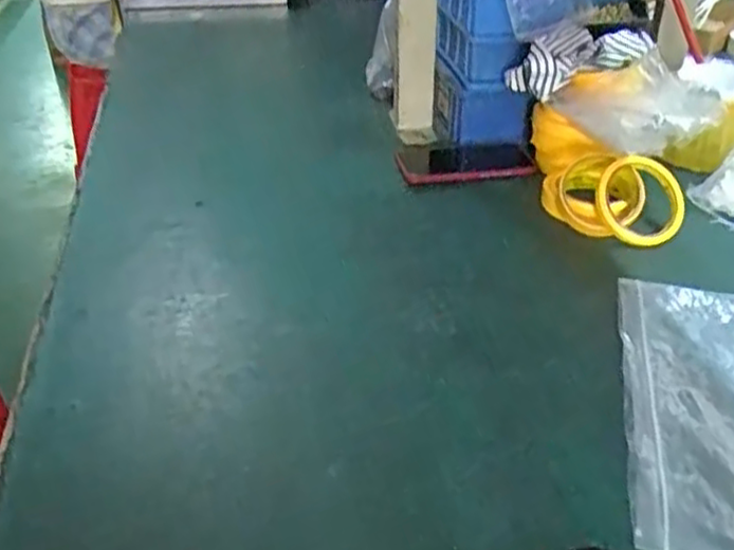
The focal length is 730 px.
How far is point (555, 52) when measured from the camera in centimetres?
86.2

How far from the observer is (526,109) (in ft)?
3.03

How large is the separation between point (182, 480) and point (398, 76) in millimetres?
703

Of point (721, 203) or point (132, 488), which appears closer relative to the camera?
point (132, 488)

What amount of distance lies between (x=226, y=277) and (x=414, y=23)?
1.644 feet

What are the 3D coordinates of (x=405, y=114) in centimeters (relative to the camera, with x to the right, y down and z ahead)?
(5.7, -23.6, 108.5)

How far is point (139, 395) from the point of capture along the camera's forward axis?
1.895ft

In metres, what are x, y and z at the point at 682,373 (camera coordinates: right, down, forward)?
(0.252, 0.079, 0.584)

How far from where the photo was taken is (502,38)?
902 millimetres

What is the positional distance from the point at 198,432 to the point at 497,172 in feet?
1.69

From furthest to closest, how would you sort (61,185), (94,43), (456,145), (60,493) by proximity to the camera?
(61,185), (94,43), (456,145), (60,493)

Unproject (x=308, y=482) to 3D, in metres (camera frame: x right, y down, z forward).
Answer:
(-0.041, 0.145, 0.512)

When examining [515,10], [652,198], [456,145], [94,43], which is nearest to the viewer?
[652,198]

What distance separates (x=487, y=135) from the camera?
970 mm

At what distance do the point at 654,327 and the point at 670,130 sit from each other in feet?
0.84

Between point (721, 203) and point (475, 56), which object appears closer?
point (721, 203)

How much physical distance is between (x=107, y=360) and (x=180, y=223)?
0.28 m

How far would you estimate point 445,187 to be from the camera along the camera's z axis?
2.832 ft

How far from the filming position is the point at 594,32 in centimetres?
89.4

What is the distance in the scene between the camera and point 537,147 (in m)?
0.93

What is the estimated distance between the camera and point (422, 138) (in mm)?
981

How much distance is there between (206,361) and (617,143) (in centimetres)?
51.3
